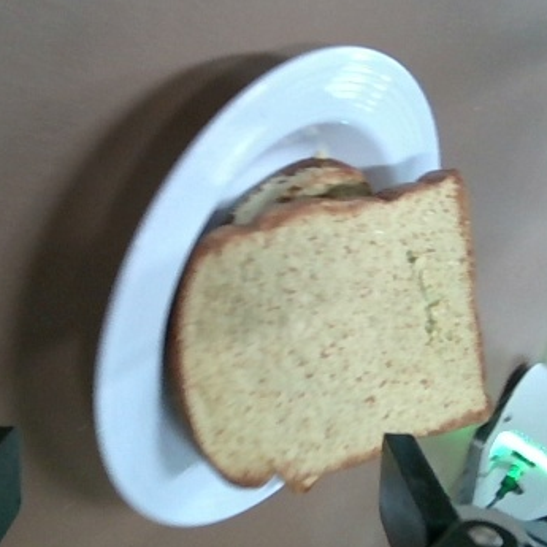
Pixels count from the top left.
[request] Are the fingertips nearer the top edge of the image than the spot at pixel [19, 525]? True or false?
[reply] true
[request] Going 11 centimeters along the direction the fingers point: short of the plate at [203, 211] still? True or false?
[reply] false
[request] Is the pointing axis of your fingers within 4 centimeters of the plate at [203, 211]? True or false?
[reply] false
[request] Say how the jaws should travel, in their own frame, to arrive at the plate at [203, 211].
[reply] left by 0.2 centimeters; up by 6.5 centimeters; forward by 5.2 centimeters
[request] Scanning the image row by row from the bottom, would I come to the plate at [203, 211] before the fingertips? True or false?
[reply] false
